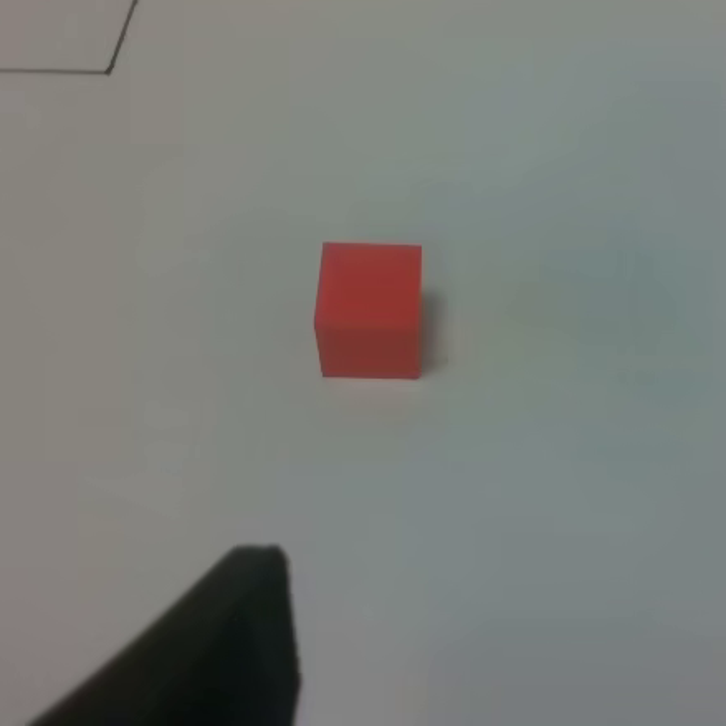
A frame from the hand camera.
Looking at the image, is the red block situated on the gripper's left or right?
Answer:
left
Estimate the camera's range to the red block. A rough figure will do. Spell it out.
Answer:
thirty-eight centimetres
